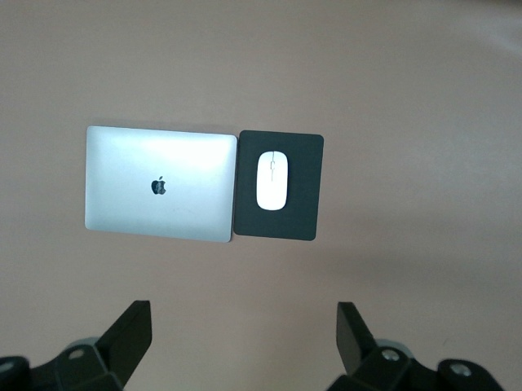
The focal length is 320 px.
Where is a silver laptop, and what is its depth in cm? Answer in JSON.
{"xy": [157, 182], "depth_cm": 62.6}
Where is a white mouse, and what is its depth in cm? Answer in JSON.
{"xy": [272, 164], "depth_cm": 61.0}
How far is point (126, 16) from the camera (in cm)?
61.0
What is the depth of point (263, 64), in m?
0.604
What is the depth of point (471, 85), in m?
0.587
